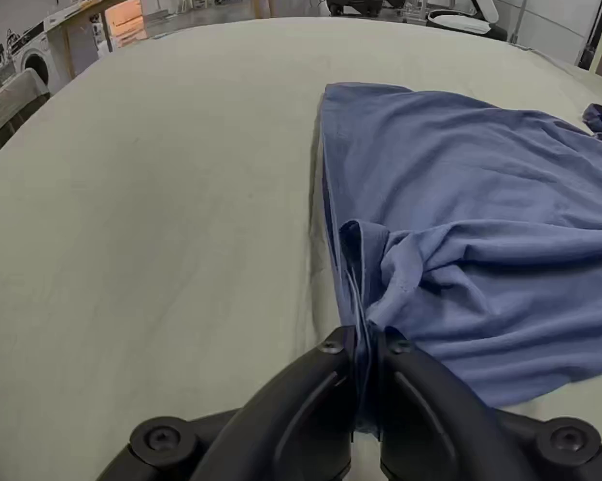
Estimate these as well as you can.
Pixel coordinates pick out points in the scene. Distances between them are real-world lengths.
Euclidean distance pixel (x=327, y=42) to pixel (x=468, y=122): 0.374 metres
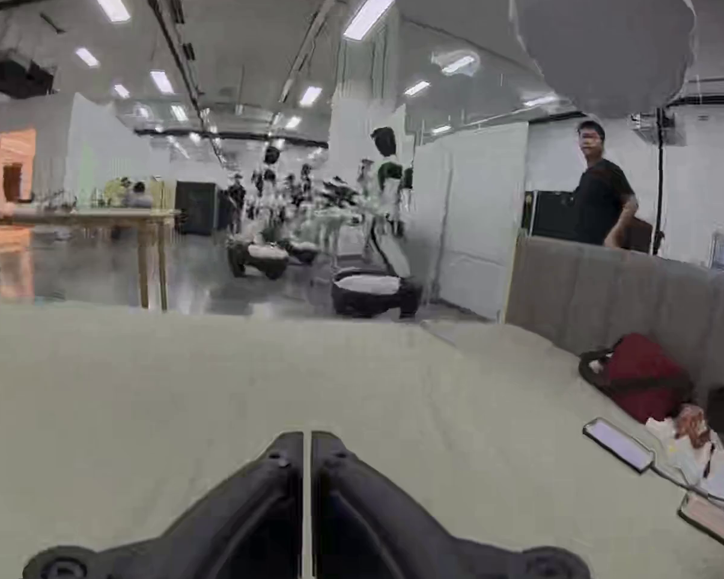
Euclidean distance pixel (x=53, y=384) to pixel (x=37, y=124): 7.533 metres
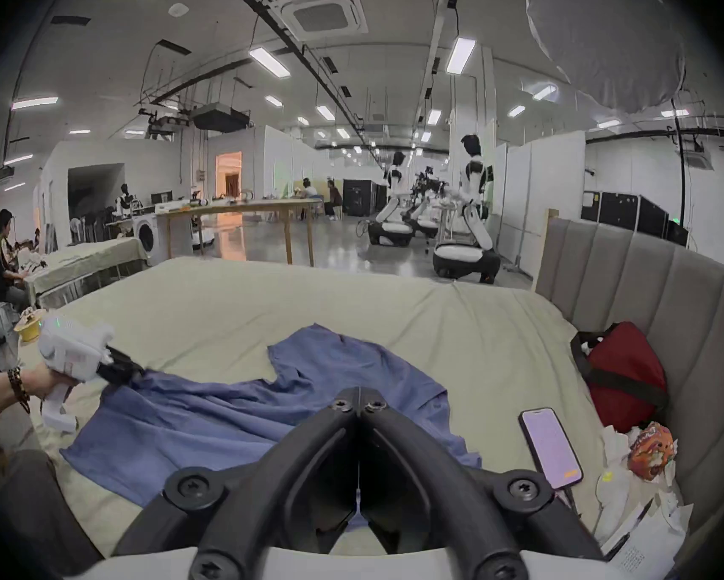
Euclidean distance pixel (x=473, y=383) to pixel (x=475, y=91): 6.585 metres
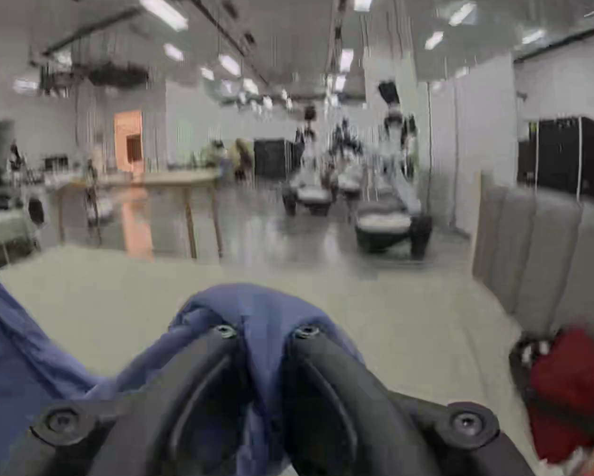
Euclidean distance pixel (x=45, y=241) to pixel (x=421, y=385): 3.274 metres
